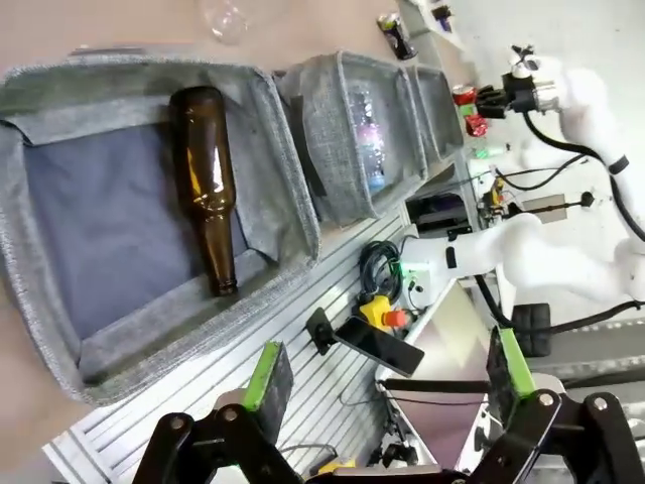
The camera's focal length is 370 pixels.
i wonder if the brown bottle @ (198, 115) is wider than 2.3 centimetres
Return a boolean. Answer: True
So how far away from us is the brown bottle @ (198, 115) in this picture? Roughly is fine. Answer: The brown bottle @ (198, 115) appears at a camera distance of 0.31 metres.
